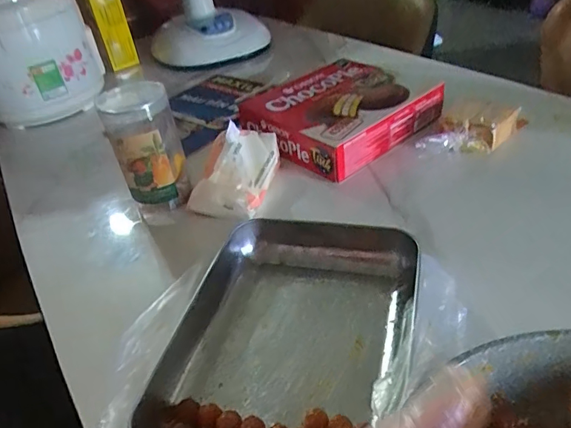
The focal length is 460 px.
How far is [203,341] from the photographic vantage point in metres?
0.41

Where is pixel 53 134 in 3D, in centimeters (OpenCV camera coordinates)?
(-46.0, -15.8, 91.0)

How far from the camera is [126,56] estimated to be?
4.447 feet

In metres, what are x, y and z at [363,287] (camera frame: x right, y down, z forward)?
(0.078, 0.073, 0.457)

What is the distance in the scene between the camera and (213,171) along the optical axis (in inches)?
22.66

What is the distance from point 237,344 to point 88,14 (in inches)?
42.73

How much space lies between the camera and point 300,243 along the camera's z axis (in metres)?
0.49

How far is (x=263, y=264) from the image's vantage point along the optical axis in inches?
19.62

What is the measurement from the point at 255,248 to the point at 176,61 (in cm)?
70.9

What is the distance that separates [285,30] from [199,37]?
0.637 ft

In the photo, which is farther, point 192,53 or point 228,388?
point 192,53

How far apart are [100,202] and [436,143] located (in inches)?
17.97

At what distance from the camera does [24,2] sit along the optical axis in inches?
31.18

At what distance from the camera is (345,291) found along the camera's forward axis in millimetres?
459

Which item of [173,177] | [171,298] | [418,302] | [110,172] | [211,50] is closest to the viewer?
[418,302]

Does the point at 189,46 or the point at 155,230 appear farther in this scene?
the point at 189,46

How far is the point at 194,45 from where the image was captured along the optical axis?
1017mm

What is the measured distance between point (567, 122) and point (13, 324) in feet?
2.52

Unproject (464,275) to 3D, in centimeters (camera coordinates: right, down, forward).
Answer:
(19.5, 6.7, 50.0)

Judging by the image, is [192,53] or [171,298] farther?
[192,53]

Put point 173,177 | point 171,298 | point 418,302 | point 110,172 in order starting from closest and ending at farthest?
point 418,302, point 171,298, point 173,177, point 110,172

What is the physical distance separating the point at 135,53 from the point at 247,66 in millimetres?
428

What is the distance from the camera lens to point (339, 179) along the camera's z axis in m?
0.62
